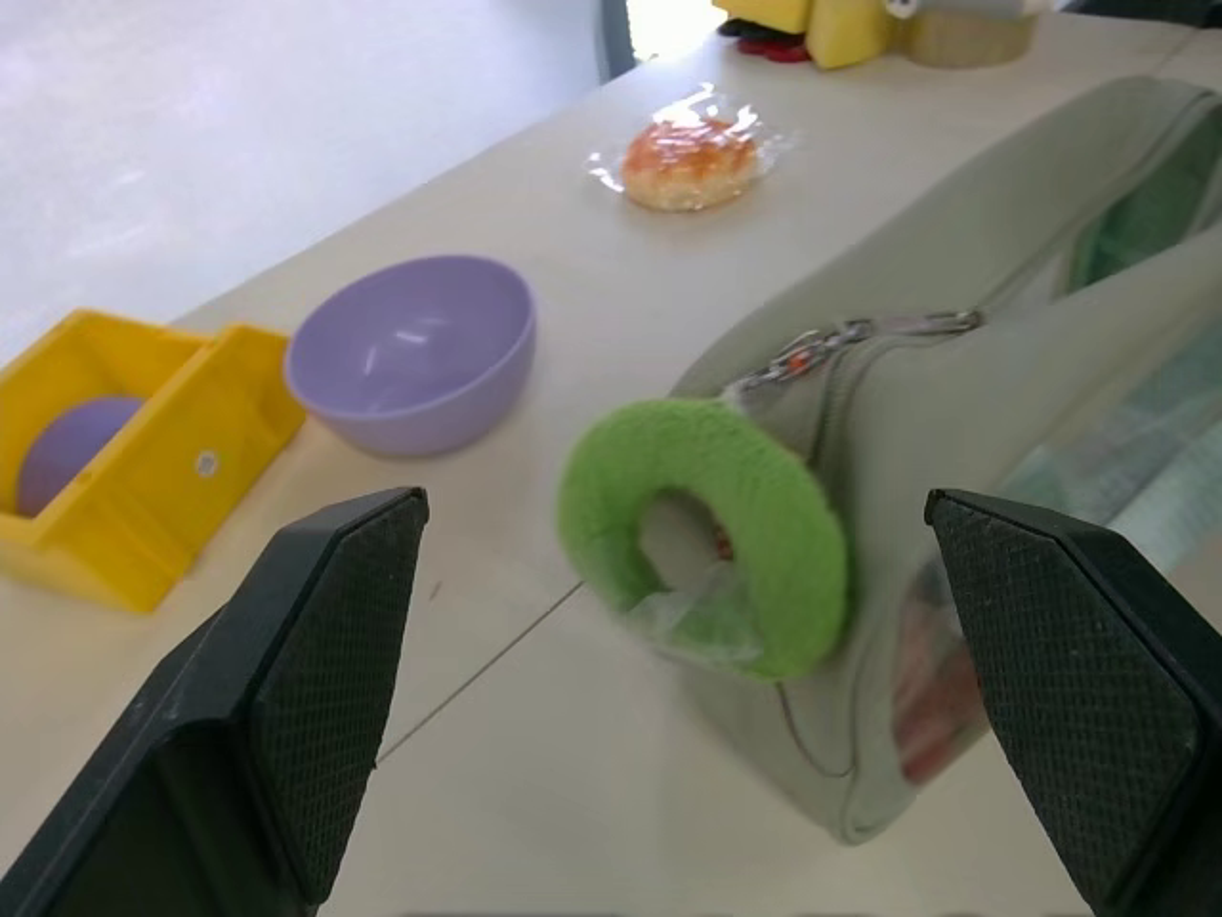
Q1. Determine the physical width of the lilac bowl @ x=413, y=358. (in centimeters)
A1. 12.8 cm

Q2. Which would the camera see as farther away: the lilac bowl @ x=413, y=358 or the green plush keychain @ x=701, y=449?
A2. The lilac bowl

